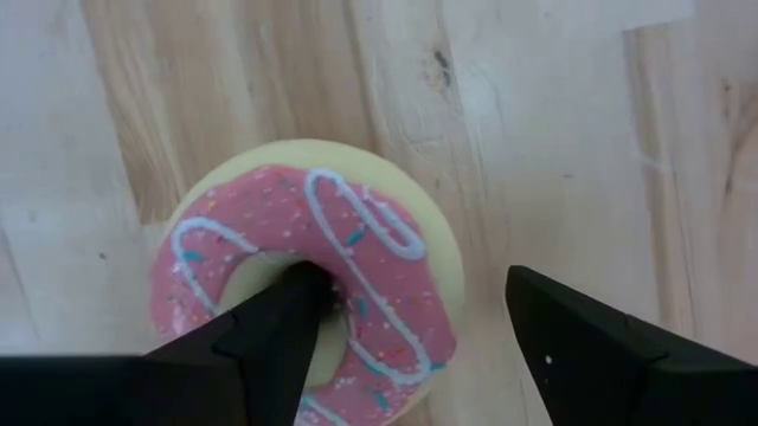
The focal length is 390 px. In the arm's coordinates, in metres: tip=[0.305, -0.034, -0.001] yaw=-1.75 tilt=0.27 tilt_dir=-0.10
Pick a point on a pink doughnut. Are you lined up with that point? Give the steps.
Pink doughnut: pixel (389, 282)
Spot straight below the gripper: (417, 279)
Error right in the image ≈ -0.008 m
Error up in the image ≈ 0.005 m
Image right, in the arm's axes = (cos(yaw), sin(yaw)) = (cos(-1.75), sin(-1.75)) = (-0.178, -0.984)
Image up, in the arm's axes = (-sin(yaw), cos(yaw)) = (0.984, -0.178)
Move = error right * image right + error up * image up = -0.008 * (-0.178, -0.984) + 0.005 * (0.984, -0.178) = (0.006, 0.007) m
New position = tip + move = (0.305, -0.034) + (0.006, 0.007) = (0.311, -0.027) m
Length of the move = sqrt(0.006^2 + 0.007^2) = 0.009 m
Lined up (within 0.02 m)? 0.009 < 0.02, so yes
